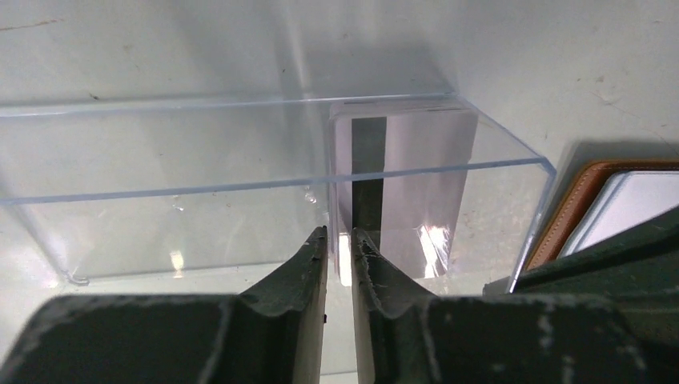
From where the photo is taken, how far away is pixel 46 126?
0.439ft

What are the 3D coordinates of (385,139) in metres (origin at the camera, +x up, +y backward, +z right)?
(0.020, -0.132, 0.017)

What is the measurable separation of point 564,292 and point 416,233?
0.227ft

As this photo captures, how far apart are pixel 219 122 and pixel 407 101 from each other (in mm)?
77

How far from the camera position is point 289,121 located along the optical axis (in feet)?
0.47

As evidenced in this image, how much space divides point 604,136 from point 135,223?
8.95 inches

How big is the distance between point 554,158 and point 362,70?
0.347 feet

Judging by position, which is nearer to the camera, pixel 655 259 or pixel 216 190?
pixel 655 259

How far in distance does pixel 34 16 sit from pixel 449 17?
0.470 feet

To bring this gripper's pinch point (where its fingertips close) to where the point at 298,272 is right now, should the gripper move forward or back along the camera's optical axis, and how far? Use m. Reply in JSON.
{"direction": "back", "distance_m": 0.054}

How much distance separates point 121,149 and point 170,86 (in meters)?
0.04

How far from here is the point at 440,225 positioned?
16.0 cm

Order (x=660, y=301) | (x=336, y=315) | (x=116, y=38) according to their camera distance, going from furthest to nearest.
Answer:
(x=336, y=315) → (x=116, y=38) → (x=660, y=301)

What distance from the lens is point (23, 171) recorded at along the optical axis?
0.468 ft

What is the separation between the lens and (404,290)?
81 millimetres

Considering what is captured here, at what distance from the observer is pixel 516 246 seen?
201 millimetres

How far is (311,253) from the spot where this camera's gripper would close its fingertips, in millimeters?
39

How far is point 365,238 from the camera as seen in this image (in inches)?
5.14

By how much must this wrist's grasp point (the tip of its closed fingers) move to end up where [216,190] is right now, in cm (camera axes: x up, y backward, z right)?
(2.0, -0.7, -5.6)

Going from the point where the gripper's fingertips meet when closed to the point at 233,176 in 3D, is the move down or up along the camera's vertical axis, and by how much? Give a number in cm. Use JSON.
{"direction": "up", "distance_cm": 2.6}

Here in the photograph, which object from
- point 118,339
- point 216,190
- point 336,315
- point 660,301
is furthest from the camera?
point 336,315

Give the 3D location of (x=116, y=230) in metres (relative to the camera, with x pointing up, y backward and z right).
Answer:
(-0.018, -0.164, -0.108)

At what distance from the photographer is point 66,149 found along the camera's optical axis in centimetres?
14.0

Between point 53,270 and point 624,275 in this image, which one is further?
point 53,270

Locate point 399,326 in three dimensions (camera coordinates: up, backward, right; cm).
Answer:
(-1.7, -4.3, 0.7)

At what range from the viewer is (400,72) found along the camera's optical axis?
137 millimetres

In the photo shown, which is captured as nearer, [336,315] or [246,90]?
[246,90]
